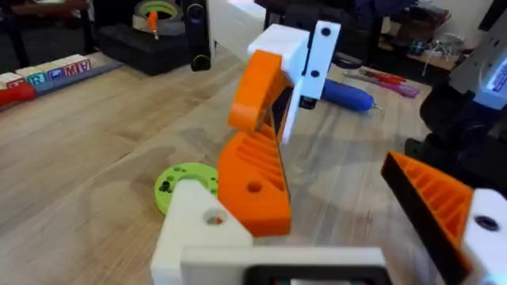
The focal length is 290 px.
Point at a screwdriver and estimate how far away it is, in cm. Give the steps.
Location: (342, 94)
Opposite edges: (350, 108), (356, 88)
Span in the image = √((356 - 350)² + (108 - 88)²) = 21 px
Actual span ≈ 4.5 cm
Depth = focal length · actual span / span in the image = 290 · 4.5 / 21 = 62.1 cm
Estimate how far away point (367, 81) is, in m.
0.804
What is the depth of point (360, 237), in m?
0.358
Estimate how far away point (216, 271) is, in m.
0.089
